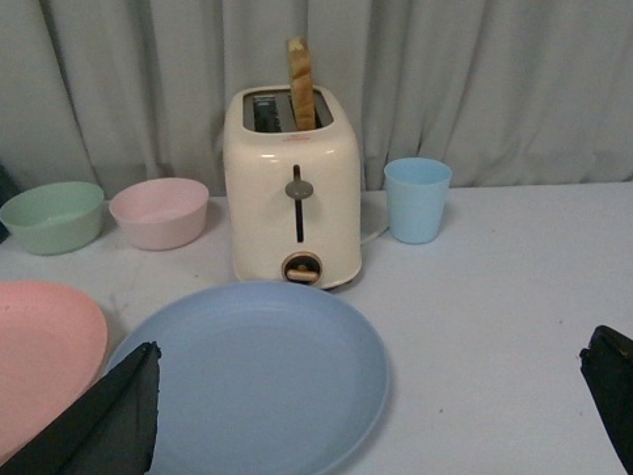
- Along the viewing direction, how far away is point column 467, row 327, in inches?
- 19.7in
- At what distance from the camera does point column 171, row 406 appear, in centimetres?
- 41.6cm
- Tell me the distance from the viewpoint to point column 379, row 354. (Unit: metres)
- 0.438m
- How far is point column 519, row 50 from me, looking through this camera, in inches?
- 24.8in
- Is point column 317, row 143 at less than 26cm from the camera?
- No
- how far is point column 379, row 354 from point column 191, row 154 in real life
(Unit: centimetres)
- 38.0cm
